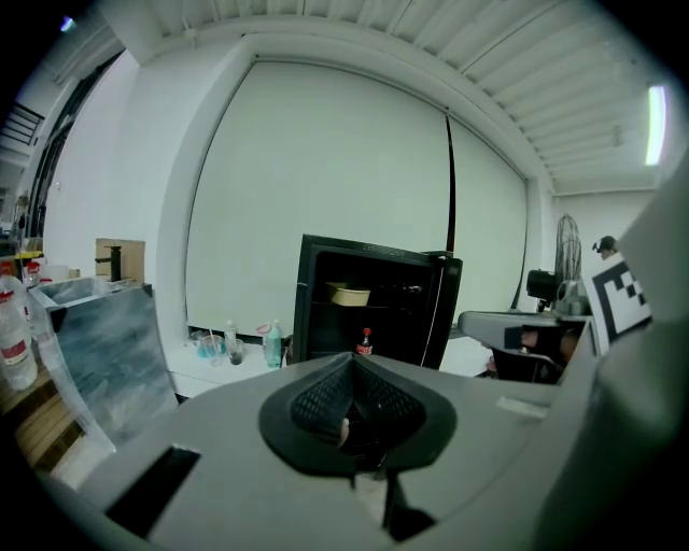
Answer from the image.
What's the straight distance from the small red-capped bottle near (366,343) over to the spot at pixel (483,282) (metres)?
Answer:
The distance is about 1.356 metres.
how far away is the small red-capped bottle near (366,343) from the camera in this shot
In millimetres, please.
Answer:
I'd say 573 millimetres.
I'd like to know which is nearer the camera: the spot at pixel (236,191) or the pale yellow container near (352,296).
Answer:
That would be the pale yellow container near (352,296).
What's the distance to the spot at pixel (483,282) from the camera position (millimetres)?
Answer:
The spot at pixel (483,282) sits about 1220 millimetres away.
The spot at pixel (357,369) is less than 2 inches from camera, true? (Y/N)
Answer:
N
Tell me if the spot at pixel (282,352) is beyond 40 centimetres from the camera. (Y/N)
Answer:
Y
